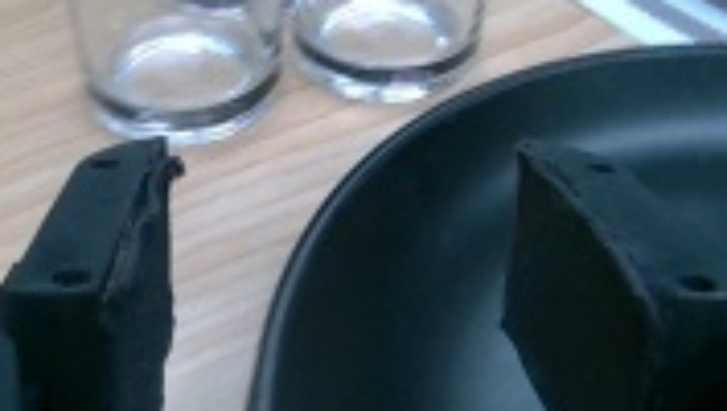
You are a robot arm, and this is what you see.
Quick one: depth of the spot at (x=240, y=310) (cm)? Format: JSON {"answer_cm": 20.2}
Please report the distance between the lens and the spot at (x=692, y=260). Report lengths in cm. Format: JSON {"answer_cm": 8.0}
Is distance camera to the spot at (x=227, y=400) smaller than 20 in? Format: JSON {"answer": true}
